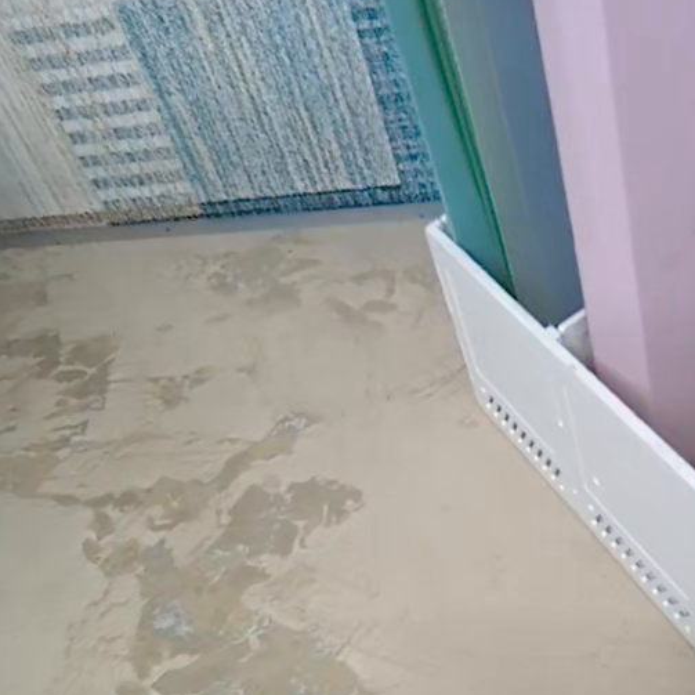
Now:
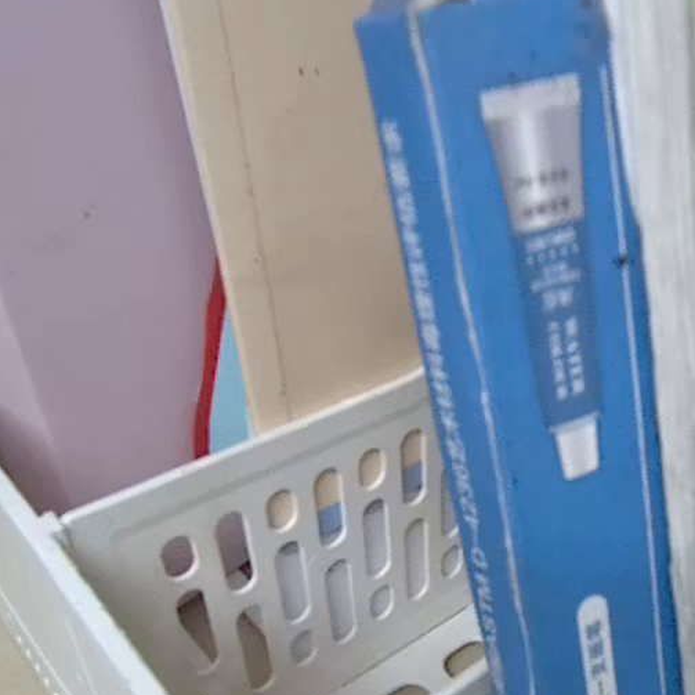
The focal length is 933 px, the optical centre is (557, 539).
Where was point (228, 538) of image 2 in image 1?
out of view
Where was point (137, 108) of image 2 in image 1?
out of view
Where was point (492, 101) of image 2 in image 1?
out of view
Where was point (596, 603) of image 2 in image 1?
out of view
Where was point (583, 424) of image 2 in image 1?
out of view
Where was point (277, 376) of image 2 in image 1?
out of view
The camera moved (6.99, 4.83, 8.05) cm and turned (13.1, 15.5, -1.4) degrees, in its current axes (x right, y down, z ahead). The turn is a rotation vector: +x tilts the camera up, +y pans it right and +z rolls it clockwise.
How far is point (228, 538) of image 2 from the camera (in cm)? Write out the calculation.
Same point in image 1: out of view, so can't triangulate
Depth ≈ 21.2 cm
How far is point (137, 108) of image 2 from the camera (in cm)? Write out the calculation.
Same point in image 1: out of view, so can't triangulate
Depth ≈ 20.3 cm
